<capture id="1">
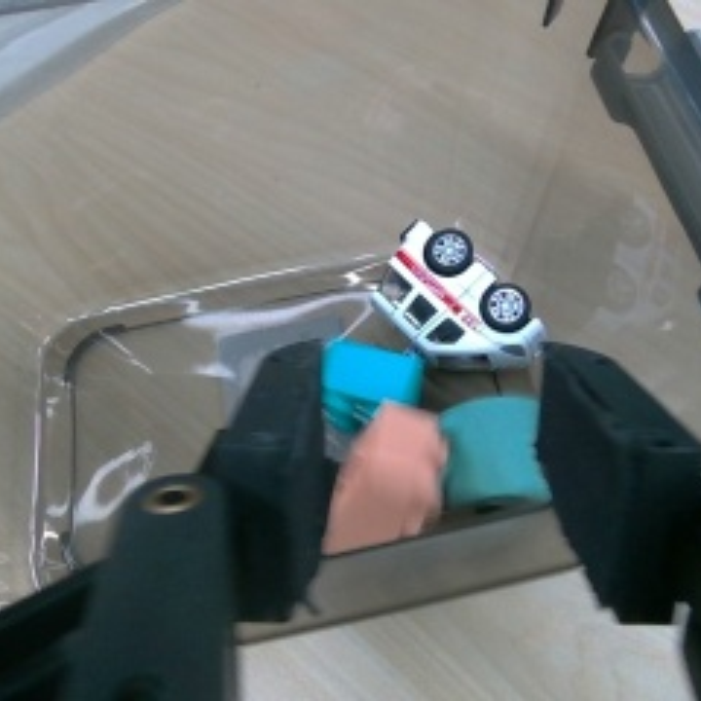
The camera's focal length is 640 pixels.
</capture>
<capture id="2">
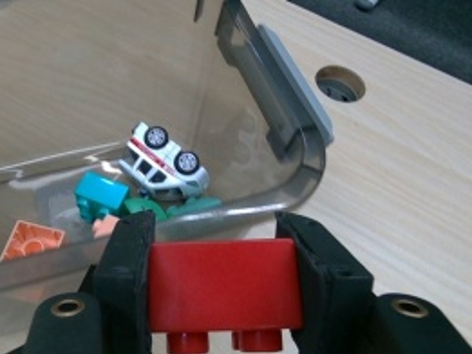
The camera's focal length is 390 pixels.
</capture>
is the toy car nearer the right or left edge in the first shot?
right
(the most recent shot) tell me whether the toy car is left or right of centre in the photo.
left
